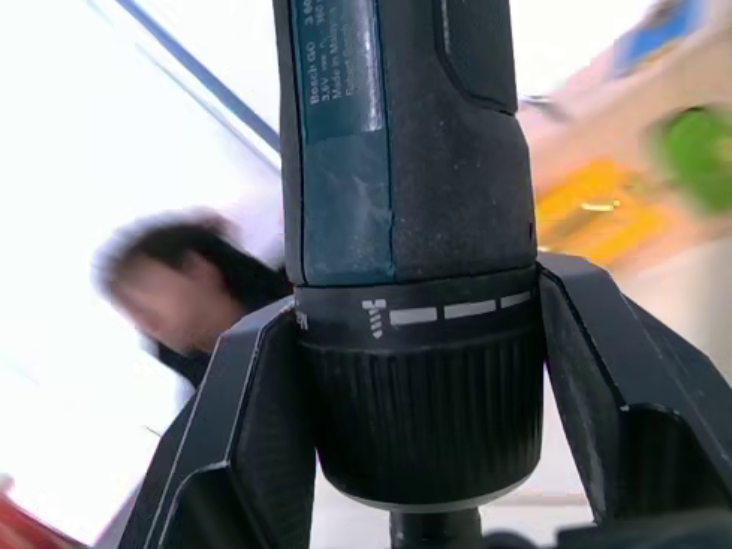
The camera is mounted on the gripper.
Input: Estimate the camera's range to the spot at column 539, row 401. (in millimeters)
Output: Somewhere near 87 millimeters.
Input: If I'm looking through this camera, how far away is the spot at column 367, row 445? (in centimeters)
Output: 8.1 centimeters.
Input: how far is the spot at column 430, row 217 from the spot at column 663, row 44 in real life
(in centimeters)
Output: 37.7 centimeters or so.
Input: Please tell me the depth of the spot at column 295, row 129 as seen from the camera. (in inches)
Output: It's about 3.2 inches away.
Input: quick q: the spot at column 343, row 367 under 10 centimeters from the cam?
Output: yes
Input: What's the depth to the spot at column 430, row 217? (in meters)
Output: 0.075 meters.
